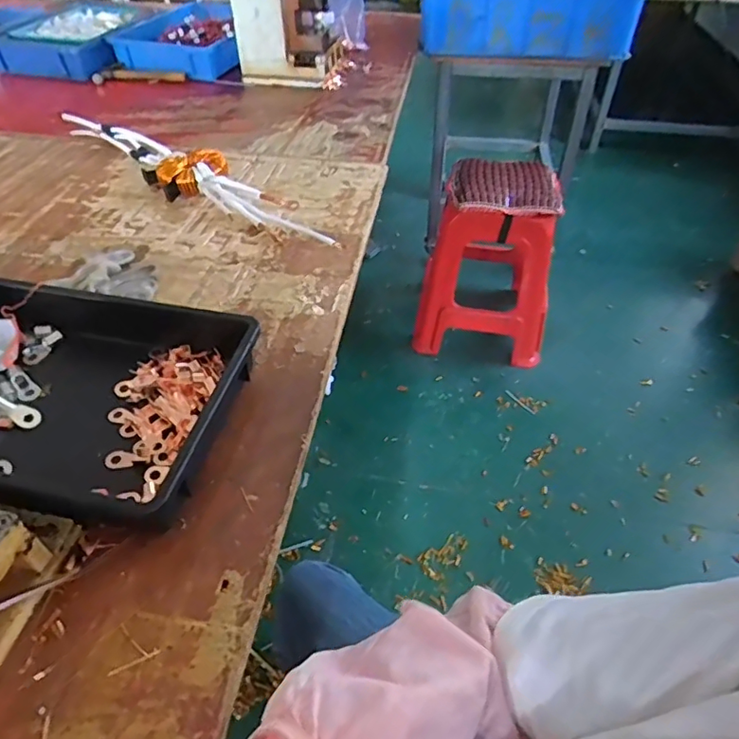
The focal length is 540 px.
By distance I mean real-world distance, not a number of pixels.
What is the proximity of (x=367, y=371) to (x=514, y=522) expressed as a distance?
2.021 ft

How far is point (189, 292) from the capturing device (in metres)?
0.726

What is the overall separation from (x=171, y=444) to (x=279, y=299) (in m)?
0.258

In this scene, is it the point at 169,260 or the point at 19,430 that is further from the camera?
the point at 169,260

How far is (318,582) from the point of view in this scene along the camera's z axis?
676mm

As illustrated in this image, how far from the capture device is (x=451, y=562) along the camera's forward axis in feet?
4.057

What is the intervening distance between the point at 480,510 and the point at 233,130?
41.37 inches

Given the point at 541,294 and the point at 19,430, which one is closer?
the point at 19,430

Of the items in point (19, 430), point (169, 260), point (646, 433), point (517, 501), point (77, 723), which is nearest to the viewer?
point (77, 723)

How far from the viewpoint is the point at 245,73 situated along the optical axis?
139.2 cm

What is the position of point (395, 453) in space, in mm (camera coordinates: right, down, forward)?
(72, 231, 1476)

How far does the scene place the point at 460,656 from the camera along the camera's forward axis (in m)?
0.282

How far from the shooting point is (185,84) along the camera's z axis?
1.414 metres

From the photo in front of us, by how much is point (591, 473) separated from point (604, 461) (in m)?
0.056

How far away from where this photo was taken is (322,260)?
2.561ft

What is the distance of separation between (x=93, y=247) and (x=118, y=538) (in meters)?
0.510

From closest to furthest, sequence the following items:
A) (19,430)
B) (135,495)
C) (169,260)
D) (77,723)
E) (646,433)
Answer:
1. (77,723)
2. (135,495)
3. (19,430)
4. (169,260)
5. (646,433)

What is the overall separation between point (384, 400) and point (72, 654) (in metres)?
1.241

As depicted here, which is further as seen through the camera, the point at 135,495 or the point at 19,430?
the point at 19,430

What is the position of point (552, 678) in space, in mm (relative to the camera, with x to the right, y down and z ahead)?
(92, 156, 270)

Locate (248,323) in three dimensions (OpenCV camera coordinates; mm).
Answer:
(-132, -50, 587)

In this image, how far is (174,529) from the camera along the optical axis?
481 mm

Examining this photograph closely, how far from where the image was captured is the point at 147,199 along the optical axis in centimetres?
91.6
